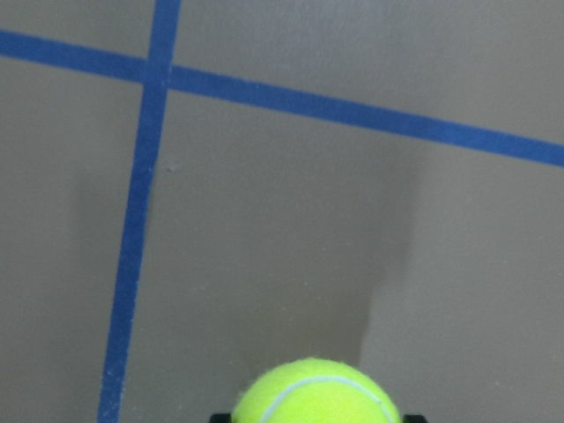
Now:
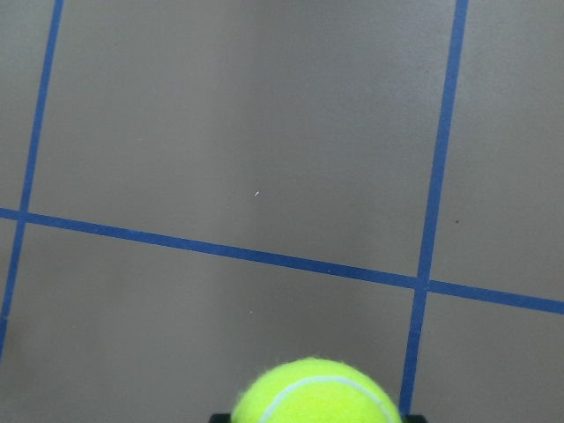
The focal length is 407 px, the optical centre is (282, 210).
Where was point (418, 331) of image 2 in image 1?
[149, 169]
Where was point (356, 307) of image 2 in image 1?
[22, 120]
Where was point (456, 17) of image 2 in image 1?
out of view
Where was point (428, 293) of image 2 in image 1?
[169, 93]
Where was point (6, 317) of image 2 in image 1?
out of view
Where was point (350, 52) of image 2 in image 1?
out of view
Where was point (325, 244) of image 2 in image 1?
out of view
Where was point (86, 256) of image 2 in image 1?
out of view
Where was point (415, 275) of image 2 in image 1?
[145, 55]
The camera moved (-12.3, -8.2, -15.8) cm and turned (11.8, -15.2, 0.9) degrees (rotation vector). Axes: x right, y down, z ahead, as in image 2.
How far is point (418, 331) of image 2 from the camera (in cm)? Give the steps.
In image 1: (149, 169)
Lens distortion: small
Without the rotation = (149, 169) rotated by (-11.8, 15.2, -0.9) degrees = (262, 255)
Shift in x = 262 - 418 = -156 px
Pixels from centre = 262 - 282 = -20 px
Depth = (focal length · move right - pixels from centre · move ahead) / shift = (407 · (-12.3) - (-20) · (-15.8)) / (-156) = (-5006.1 - 316) / (-156) = -5322.1 / (-156) = 34.1 cm
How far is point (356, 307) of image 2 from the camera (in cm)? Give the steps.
In image 1: (22, 120)
Lens distortion: small
Without the rotation = (22, 120) rotated by (-11.8, 15.2, -0.9) degrees = (158, 214)
Shift in x = 158 - 356 = -198 px
Pixels from centre = 158 - 282 = -124 px
Depth = (focal length · move right - pixels from centre · move ahead) / shift = (407 · (-12.3) - (-124) · (-15.8)) / (-198) = (-5006.1 - 1959.2) / (-198) = -6965.3 / (-198) = 35.2 cm
